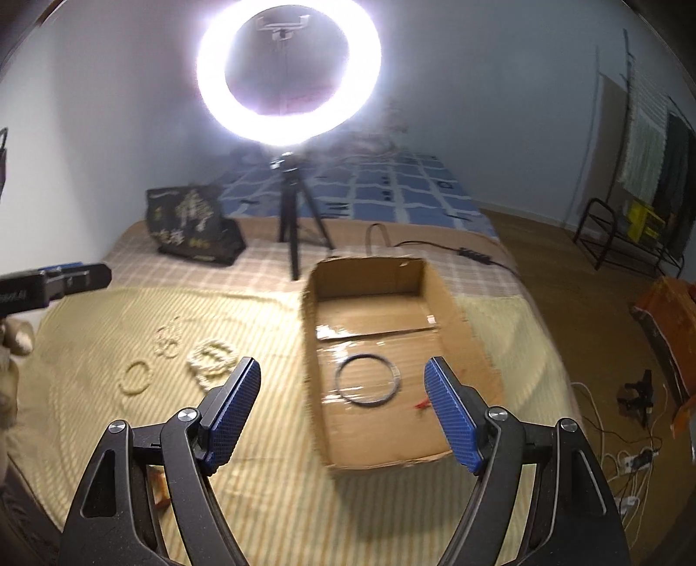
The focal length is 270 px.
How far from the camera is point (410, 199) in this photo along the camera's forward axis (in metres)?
0.751

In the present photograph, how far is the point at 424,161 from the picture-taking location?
1.196m

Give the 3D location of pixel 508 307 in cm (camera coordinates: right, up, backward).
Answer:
(26.3, -2.9, -36.5)

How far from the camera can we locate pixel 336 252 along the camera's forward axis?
49.3 centimetres

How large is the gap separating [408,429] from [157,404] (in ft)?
0.943

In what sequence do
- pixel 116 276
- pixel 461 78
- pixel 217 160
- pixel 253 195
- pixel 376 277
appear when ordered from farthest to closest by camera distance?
pixel 461 78 > pixel 217 160 > pixel 253 195 > pixel 116 276 > pixel 376 277

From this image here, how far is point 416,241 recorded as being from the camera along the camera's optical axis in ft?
1.703

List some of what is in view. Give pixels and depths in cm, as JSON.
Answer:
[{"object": "cardboard box", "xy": [318, 304], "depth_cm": 37.0}]

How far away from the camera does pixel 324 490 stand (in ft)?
0.635

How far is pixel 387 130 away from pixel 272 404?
105.0cm

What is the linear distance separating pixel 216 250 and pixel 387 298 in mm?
306

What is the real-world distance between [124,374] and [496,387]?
45.0cm

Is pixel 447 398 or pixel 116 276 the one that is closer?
pixel 447 398

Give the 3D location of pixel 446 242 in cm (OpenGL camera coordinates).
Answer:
(21.8, 9.9, -52.7)

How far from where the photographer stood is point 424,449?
0.217m

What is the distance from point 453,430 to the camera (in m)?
0.078

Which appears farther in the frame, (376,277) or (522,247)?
(522,247)

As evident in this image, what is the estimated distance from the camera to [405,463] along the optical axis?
0.160m
